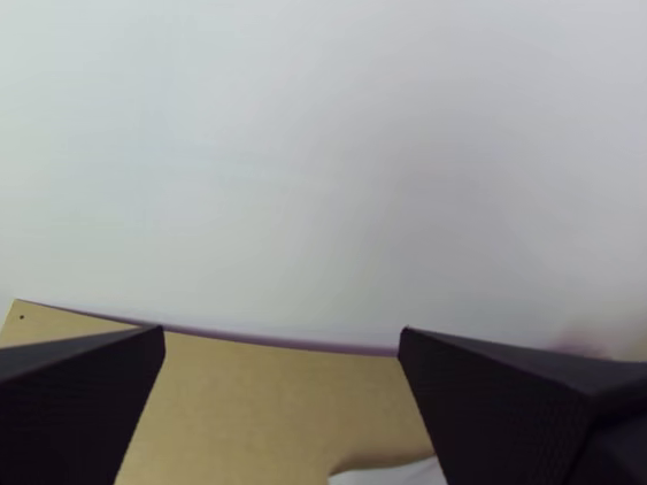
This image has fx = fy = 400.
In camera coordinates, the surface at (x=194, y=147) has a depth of 34 centimeters.
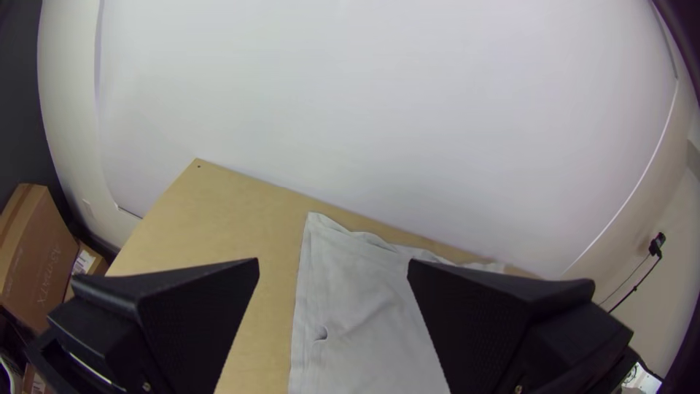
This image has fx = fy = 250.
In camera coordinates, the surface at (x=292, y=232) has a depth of 48 centimeters.
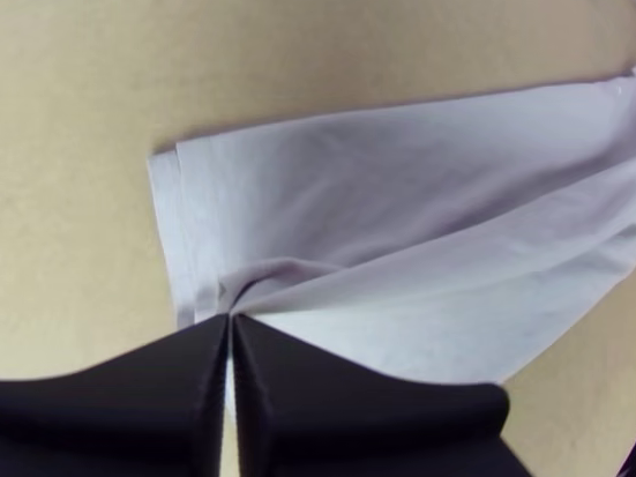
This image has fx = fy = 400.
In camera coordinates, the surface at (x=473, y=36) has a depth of 31 centimeters.
